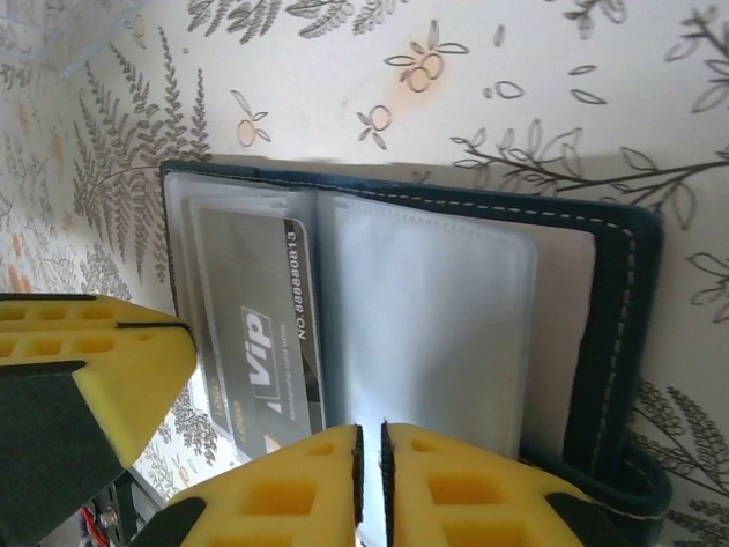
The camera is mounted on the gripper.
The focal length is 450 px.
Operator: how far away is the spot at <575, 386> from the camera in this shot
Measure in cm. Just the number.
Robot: 8.2
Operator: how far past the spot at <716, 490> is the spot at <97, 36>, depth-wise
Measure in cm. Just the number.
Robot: 11.5
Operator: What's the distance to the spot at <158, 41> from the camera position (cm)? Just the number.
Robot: 15.8
